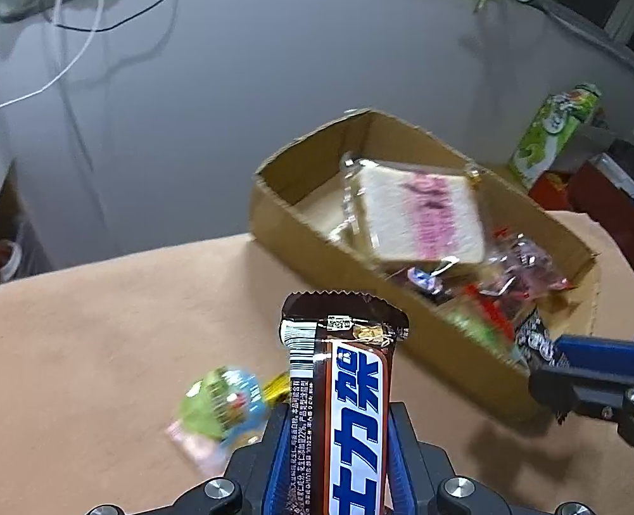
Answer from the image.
distance from the worktop at (30, 400) to the chocolate bar at (341, 413) is roughly 8.9 inches
The cardboard box at (418, 330) appears at a camera distance of 9.3 inches.
The camera depth at the chocolate bar at (341, 413) is 3.9 inches.
Looking at the point at (425, 446) and the worktop at (30, 400), the camera sits closer to the point at (425, 446).
Ranking the point at (282, 223) and the point at (295, 471) by depth, the farther comes out as the point at (282, 223).
The distance between the lens and the point at (58, 213) is 25.6 inches.
Straight-line distance, the cardboard box at (418, 330) to the point at (413, 476): 6.6 inches.
